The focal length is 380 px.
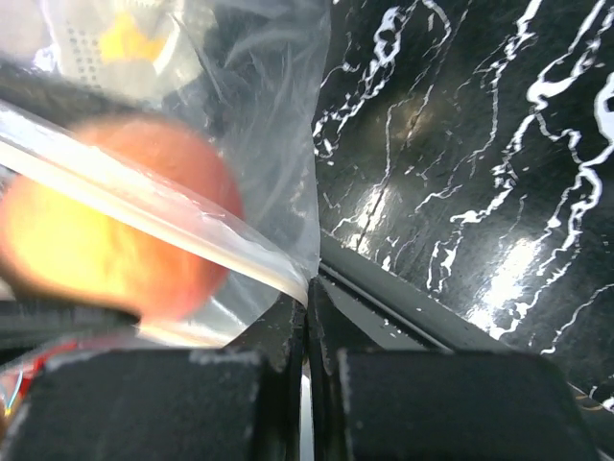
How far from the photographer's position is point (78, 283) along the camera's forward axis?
10.6cm

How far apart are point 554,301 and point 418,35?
0.23 metres

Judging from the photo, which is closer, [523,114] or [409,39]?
[523,114]

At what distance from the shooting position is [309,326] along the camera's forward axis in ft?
0.31

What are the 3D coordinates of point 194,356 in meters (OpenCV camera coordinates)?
(-0.011, 0.011, 0.035)

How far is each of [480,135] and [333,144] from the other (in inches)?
5.07

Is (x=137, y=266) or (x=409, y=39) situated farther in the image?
(x=409, y=39)

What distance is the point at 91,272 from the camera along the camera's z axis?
0.350 feet

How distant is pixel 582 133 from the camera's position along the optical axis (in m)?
0.25

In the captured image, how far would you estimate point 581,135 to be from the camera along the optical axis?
24.8cm

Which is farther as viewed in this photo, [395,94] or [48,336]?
[395,94]

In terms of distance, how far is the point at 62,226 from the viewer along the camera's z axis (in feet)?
0.34

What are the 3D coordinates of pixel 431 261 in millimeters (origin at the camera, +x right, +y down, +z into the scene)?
(103, 23, 321)

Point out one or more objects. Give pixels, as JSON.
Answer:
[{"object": "zip-top bag", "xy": [260, 115]}]

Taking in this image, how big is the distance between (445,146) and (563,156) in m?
0.08

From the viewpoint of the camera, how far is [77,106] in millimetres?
127

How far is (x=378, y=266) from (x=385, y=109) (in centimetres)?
13.9

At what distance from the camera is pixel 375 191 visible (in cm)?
33.9
